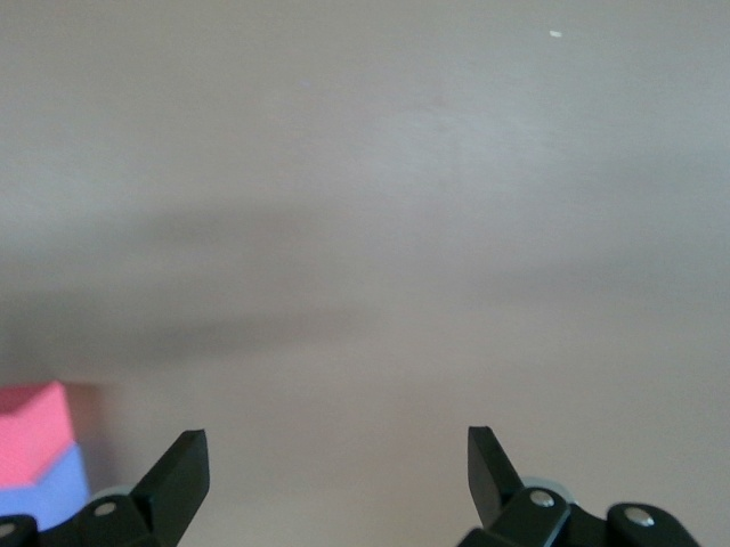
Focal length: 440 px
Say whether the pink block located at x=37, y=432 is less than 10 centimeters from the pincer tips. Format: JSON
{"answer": false}
